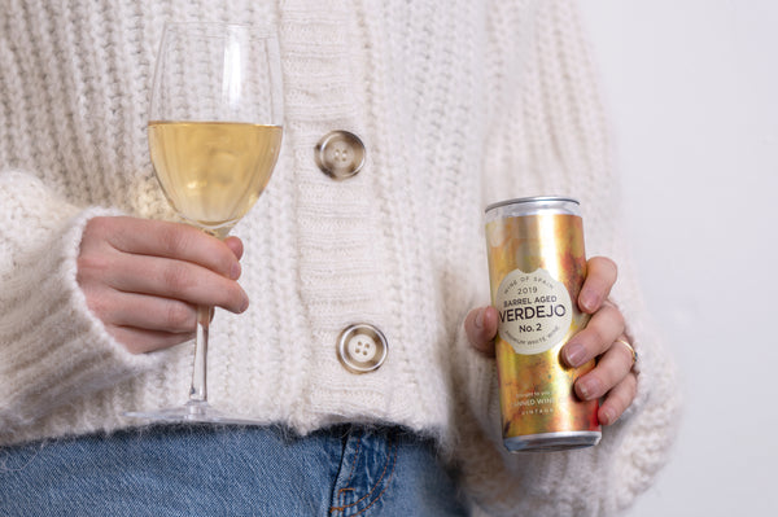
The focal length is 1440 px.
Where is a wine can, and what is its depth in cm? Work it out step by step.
Pixel: (540, 323)
Opposite edges: (532, 198), (547, 450)
Size in the image = √((547 − 532)² + (450 − 198)²) = 252 px
Actual size ≈ 13.8 cm
Distance from the camera = focal length × actual size / size in the image = 1440 × 13.8 / 252 = 78.9 cm
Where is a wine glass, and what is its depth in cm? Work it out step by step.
Pixel: (212, 148)
Opposite edges: (192, 420), (223, 23)
Size in the image = √((223 − 192)² + (420 − 23)²) = 398 px
Actual size ≈ 20.0 cm
Distance from the camera = focal length × actual size / size in the image = 1440 × 20.0 / 398 = 72.4 cm
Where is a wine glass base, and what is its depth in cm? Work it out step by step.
Pixel: (191, 415)
Opposite edges: (126, 412), (262, 423)
Size in the image = √((262 − 126)² + (423 − 412)²) = 136 px
Actual size ≈ 6.9 cm
Distance from the camera = focal length × actual size / size in the image = 1440 × 6.9 / 136 = 73.1 cm
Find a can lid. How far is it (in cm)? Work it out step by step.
Pixel: (532, 201)
Opposite edges: (486, 207), (577, 200)
Size in the image = √((577 − 486)² + (207 − 200)²) = 91 px
Actual size ≈ 5.0 cm
Distance from the camera = focal length × actual size / size in the image = 1440 × 5.0 / 91 = 79.1 cm
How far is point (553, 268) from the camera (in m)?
0.79
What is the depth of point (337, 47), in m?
0.88
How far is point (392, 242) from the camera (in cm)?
88.0
